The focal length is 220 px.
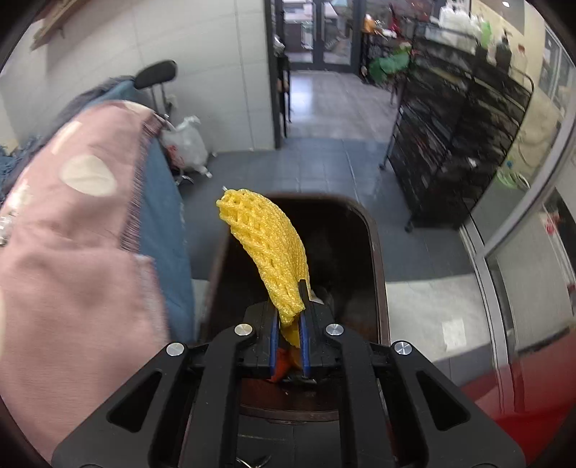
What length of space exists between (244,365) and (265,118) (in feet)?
4.373

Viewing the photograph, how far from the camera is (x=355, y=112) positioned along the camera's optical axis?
207.4cm

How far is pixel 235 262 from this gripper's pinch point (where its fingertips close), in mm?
208

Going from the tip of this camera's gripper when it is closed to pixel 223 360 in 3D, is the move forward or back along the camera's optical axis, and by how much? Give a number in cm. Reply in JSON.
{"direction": "back", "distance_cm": 7.0}

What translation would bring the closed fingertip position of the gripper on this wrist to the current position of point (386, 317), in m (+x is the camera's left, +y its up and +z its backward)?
(-0.108, -0.058, -0.090)

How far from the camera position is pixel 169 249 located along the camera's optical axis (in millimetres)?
327

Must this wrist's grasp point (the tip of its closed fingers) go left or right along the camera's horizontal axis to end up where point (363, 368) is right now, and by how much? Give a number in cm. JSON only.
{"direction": "right", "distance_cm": 2.2}

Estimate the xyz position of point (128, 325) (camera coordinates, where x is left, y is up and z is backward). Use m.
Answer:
(0.103, -0.059, -0.105)

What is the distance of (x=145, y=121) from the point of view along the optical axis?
330mm

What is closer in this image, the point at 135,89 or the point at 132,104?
the point at 132,104

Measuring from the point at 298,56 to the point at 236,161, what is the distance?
11.292ft

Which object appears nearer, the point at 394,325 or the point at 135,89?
the point at 394,325

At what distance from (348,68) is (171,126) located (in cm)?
375.1

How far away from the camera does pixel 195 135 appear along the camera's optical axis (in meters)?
1.127

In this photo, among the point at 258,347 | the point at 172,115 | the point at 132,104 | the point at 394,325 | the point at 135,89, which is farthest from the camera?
the point at 172,115

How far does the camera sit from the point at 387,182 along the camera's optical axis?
113.7cm

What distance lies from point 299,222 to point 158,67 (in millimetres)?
1126

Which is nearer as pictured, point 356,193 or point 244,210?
point 244,210

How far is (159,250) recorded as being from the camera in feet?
0.843

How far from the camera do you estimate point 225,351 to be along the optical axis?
0.064m

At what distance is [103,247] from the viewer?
14.0cm

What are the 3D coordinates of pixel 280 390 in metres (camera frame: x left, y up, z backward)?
(0.019, -0.331, -0.383)

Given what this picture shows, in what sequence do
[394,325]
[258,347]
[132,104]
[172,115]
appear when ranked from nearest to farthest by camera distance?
[258,347] < [132,104] < [394,325] < [172,115]

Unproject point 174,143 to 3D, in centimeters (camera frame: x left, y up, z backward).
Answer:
(64.5, 50.4, -104.6)

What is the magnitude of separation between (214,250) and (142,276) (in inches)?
32.12

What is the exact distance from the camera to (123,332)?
0.100 m

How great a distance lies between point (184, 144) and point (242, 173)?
38.4 cm
